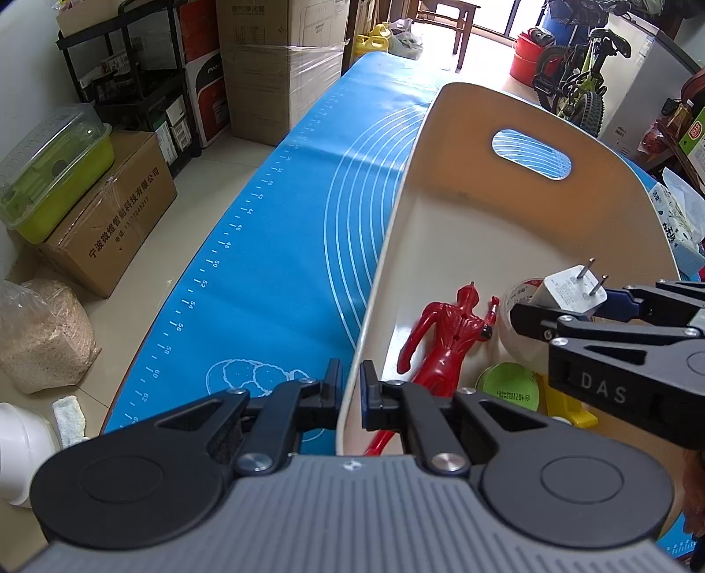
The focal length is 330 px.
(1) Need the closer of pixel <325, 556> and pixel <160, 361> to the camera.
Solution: Pixel <325, 556>
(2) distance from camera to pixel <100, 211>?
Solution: 586 millimetres
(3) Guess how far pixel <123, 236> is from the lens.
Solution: 687 millimetres
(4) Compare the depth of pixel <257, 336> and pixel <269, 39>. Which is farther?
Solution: Pixel <269, 39>
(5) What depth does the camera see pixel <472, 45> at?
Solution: 1939 millimetres
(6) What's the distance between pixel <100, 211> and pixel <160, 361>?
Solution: 634 millimetres
